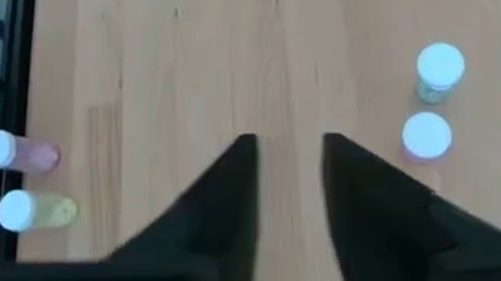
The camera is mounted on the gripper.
Operator: Which side of the image would the small bottle at (9, 151) move toward on its way to the white round cap at (428, 136), the left or the right?
Robot: right
Operator: Is the 10 mm opening of the gripper wide enough for the white round cap at (428, 136)?
Robot: no
